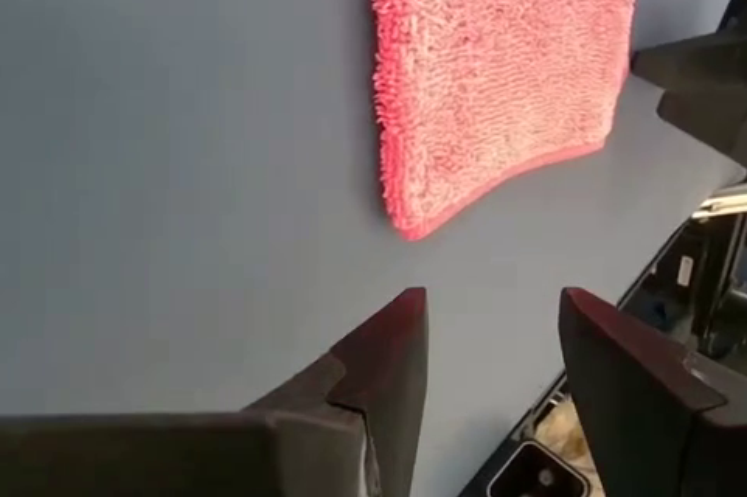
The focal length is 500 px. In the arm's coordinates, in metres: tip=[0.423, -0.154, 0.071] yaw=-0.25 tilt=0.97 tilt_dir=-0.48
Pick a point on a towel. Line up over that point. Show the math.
Towel: at (502, 13)
Going straight down, the gripper lands at: (299, 229)
Gap right in the image ≈ 0.081 m
Gap up in the image ≈ 0.048 m
Image right, in the arm's axes = (cos(yaw), sin(yaw)) = (cos(-0.25), sin(-0.25)) = (0.969, -0.247)
Image up, in the arm's axes = (-sin(yaw), cos(yaw)) = (0.247, 0.969)
Move = gap right × image right + gap up × image up = 0.081 × (0.969, -0.247) + 0.048 × (0.247, 0.969) = (0.090, 0.027) m
Target = tip + move = (0.423, -0.154) + (0.090, 0.027) = (0.513, -0.127) m
Distance to move = √(0.090² + 0.027²) = 0.094 m
Lined up already (within 0.02 m)? 0.094 ≥ 0.02, so no
